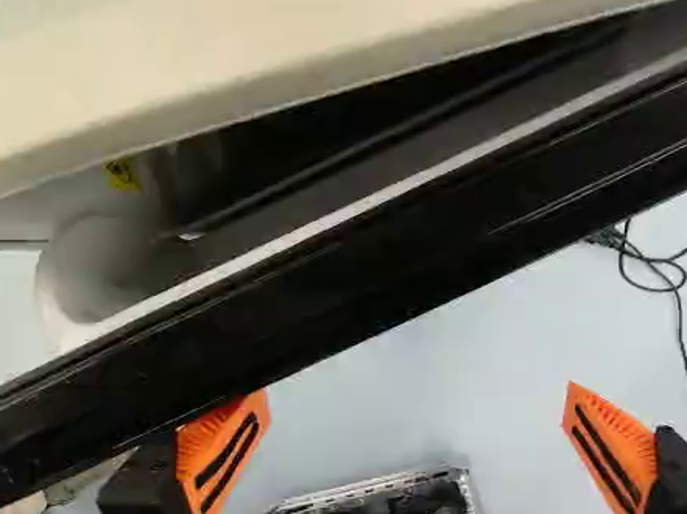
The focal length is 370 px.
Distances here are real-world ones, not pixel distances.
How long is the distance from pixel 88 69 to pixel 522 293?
36.36 inches

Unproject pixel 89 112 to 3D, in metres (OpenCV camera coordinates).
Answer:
(-0.070, -0.039, 0.125)

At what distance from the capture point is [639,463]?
0.324 ft

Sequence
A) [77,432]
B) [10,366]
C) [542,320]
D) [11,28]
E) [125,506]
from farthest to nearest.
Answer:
1. [10,366]
2. [542,320]
3. [77,432]
4. [11,28]
5. [125,506]

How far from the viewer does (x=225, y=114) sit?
0.127 meters

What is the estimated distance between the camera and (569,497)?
87.1 cm

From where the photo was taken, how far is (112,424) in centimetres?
16.1

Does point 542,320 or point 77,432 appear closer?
point 77,432

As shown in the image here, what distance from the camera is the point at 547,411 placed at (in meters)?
0.874

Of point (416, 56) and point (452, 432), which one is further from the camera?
point (452, 432)

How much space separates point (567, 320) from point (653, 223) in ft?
1.052

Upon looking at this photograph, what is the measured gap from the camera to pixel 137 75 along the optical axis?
12.3 cm

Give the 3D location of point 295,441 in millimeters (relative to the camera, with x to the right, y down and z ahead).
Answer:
(-126, 480, 953)

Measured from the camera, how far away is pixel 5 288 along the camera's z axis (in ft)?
3.283

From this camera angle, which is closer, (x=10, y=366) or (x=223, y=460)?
(x=223, y=460)

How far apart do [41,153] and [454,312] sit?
865 mm

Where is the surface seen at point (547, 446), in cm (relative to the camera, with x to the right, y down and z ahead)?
(55.0, 51.2, 87.5)

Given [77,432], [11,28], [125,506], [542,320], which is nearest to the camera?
[125,506]

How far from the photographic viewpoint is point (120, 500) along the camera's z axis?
108 mm

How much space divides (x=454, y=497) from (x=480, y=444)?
6.49 inches

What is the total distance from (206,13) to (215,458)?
13.9cm

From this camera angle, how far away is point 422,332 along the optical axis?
0.904m

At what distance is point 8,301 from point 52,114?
1.122 meters
